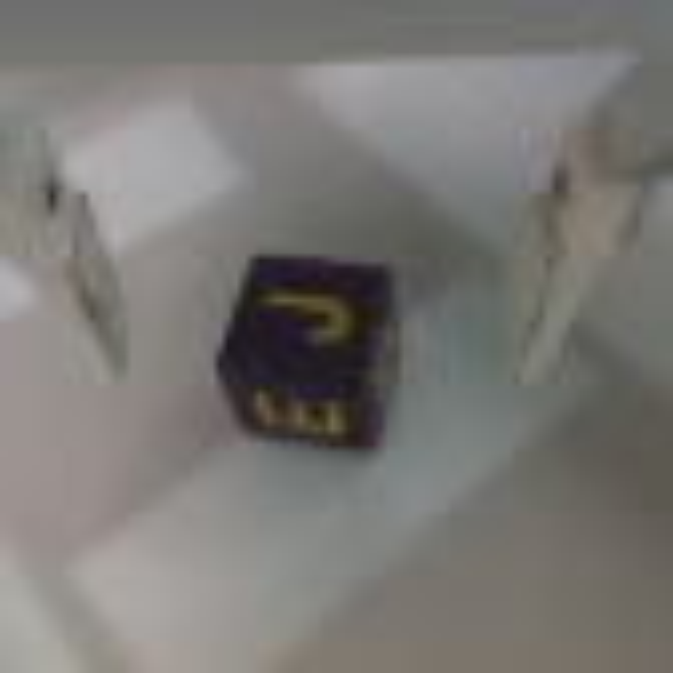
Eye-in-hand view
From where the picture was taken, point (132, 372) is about 22.5 centimeters away.
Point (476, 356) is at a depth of 22.4 centimeters.
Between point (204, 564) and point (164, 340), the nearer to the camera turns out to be point (204, 564).
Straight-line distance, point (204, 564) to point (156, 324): 7.1 centimeters.
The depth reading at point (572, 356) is 22.3 centimeters.
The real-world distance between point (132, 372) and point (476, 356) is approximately 9.2 centimeters.
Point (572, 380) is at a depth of 21.9 centimeters.
